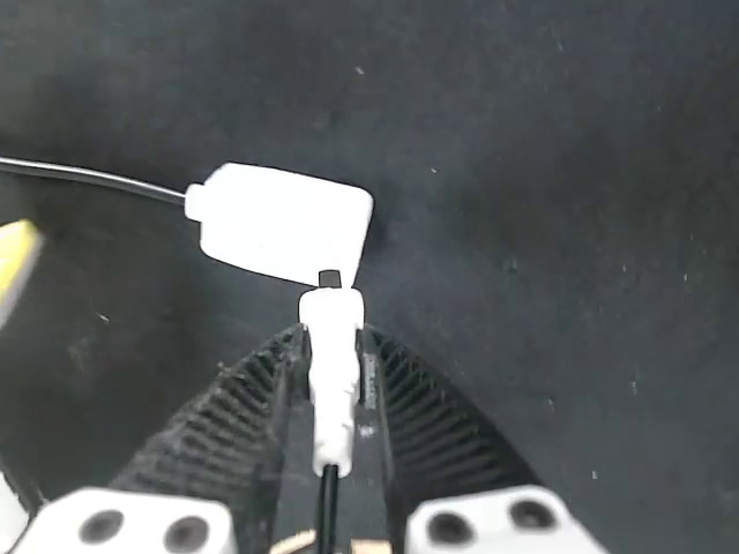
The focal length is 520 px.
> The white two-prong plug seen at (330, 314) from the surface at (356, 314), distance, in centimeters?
about 0.7 cm
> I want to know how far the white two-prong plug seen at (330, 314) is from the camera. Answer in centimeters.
about 13.3 cm
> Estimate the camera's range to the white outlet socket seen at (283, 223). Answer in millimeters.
about 156 mm
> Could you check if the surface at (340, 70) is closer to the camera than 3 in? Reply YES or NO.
NO
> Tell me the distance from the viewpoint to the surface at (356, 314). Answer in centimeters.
about 13.7 cm
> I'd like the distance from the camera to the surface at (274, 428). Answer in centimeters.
about 9.5 cm
